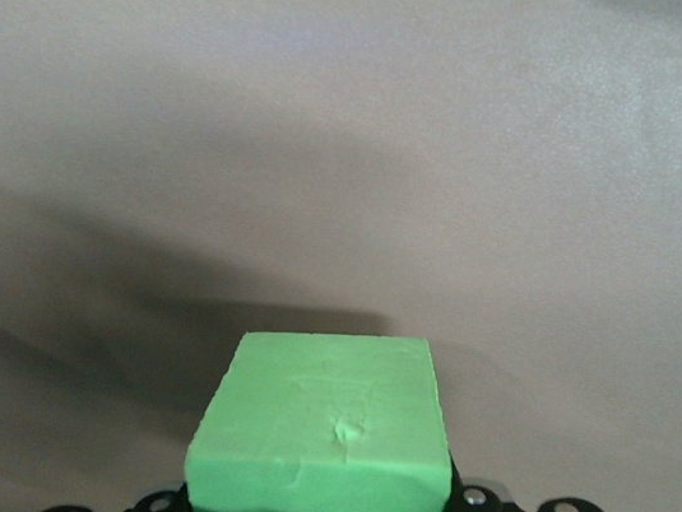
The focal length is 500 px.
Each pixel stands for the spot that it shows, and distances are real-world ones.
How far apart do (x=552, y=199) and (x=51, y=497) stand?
9.70 inches

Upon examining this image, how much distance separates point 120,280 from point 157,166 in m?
0.047

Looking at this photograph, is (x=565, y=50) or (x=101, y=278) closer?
(x=565, y=50)

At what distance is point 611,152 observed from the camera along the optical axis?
0.518 feet

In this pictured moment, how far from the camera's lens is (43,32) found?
17.1 centimetres

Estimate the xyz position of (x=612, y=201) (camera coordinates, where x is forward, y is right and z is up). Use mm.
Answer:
(162, 91, 18)

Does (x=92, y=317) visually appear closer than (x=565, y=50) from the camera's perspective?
No

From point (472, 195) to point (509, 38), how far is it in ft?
0.165

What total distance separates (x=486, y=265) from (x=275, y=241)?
7.6cm

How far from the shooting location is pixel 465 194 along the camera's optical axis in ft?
0.548

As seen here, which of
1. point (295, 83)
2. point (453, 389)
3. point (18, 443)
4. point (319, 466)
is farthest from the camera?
point (18, 443)

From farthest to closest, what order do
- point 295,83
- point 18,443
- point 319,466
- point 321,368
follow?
1. point 18,443
2. point 295,83
3. point 321,368
4. point 319,466

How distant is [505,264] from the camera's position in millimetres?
171

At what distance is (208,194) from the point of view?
0.178 metres

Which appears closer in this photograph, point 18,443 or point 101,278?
point 101,278

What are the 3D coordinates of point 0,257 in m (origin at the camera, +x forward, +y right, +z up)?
(0.195, -0.131, -0.001)

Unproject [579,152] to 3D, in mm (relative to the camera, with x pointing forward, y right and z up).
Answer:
(159, 79, 34)

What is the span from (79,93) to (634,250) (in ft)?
0.652

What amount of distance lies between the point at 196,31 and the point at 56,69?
0.052m

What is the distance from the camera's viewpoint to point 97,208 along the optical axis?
185 millimetres

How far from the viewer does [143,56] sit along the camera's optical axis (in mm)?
169

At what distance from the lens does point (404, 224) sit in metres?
0.172

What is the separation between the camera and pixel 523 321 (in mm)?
176
